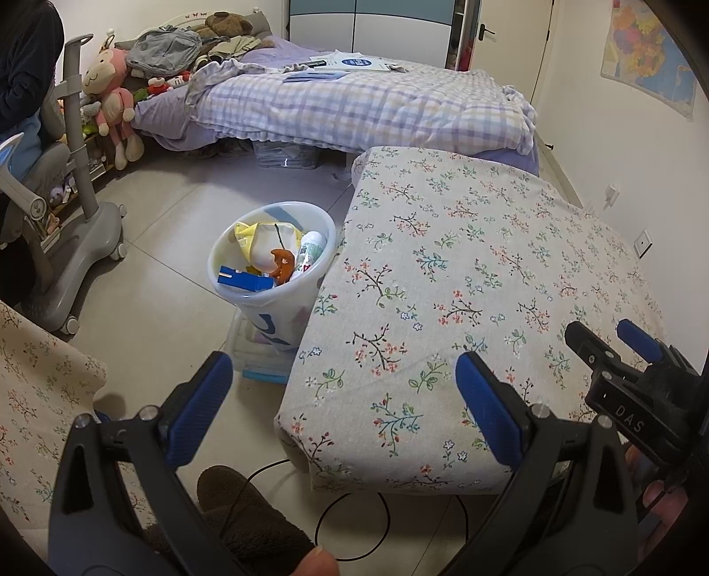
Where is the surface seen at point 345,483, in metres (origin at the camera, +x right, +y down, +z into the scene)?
(0.002, 0.192, 0.207)

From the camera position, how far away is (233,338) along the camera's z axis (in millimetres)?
460

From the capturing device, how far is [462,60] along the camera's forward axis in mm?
1744

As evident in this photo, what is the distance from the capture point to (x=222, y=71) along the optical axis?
0.701 metres

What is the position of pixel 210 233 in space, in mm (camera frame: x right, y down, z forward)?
(-434, -151, 805)

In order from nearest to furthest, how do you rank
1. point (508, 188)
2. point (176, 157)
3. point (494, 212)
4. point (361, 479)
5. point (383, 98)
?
1. point (361, 479)
2. point (494, 212)
3. point (508, 188)
4. point (383, 98)
5. point (176, 157)

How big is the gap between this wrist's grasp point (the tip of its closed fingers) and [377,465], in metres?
0.140

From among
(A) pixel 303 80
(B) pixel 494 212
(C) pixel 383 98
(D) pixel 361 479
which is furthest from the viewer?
(A) pixel 303 80

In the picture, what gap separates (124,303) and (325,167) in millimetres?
920

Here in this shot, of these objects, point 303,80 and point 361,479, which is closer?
point 361,479

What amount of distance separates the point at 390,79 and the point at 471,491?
3.002 ft

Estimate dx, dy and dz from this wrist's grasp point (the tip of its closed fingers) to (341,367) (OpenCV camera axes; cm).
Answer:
(-0.2, 4.7, 11.4)

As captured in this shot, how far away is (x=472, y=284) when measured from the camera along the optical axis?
0.311m

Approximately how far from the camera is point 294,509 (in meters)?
0.373

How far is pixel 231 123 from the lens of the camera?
2.546ft

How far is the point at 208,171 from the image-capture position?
105.9cm

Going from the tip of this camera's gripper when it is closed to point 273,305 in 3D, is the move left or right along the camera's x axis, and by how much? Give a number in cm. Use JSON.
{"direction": "left", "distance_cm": 8.3}

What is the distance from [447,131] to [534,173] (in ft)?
0.873

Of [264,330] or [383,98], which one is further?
[383,98]

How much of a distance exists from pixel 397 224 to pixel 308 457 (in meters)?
0.309

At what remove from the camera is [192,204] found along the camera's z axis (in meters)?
0.899

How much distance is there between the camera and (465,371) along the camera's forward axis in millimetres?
104

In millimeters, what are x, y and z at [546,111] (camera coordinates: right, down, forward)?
(1975, -1639, 1715)

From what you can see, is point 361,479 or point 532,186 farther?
point 532,186

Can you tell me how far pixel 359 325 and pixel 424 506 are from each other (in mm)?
436

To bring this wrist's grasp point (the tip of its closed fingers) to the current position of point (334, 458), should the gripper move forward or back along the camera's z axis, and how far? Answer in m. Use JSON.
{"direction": "forward", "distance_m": 0.065}

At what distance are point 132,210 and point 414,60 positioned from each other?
2.415 meters
